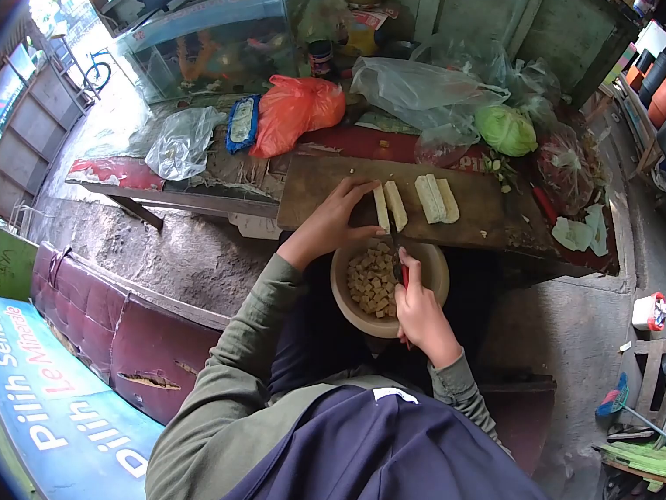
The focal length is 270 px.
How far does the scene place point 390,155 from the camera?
1.721ft

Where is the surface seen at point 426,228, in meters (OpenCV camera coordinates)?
(0.159, -0.037, 0.440)

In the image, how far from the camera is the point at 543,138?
0.439 m

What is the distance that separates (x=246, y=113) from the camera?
521mm

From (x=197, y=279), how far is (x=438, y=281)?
3.702 feet

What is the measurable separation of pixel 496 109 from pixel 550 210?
0.840 ft

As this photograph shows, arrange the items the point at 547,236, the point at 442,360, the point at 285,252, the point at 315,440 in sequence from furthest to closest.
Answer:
the point at 547,236, the point at 285,252, the point at 442,360, the point at 315,440

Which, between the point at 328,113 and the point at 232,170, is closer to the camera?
the point at 328,113

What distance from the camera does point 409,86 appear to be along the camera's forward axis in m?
0.440

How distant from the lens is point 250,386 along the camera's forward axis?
31.1cm

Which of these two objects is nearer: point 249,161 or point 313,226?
point 313,226

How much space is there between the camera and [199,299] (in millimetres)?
1172

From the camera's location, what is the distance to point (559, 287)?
1010 millimetres

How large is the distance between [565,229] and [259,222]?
38.36 inches

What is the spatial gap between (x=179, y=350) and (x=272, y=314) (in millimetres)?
547

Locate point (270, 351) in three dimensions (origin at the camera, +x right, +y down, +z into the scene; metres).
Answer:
(-0.097, 0.153, 0.377)

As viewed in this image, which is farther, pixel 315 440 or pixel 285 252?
pixel 285 252

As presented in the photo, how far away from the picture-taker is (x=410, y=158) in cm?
52.2

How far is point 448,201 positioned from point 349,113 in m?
0.301

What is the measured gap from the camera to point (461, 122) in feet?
1.650

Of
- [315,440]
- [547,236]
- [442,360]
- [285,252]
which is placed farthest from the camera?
[547,236]

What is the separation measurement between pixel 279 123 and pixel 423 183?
303 mm

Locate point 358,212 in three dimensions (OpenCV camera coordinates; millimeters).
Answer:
(43, -64, 448)
